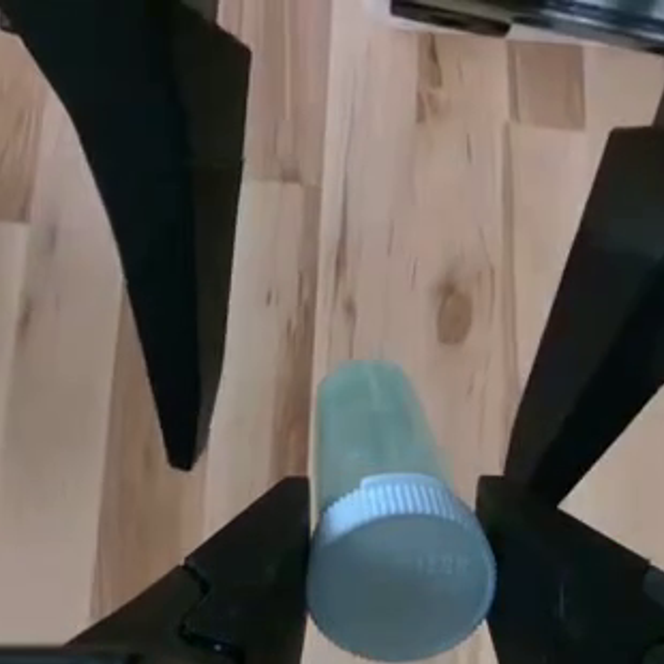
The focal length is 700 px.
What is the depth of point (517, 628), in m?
0.09
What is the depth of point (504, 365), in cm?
32.2
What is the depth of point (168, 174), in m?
0.09
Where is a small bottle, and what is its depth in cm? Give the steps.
Pixel: (403, 564)
Edges: (320, 511), (470, 511)
Apparent span = 470 - 320 = 150 px
Physical span ≈ 2.0 cm
Distance = focal length × physical span / apparent span = 700 × 2.0 / 150 = 9.3 cm
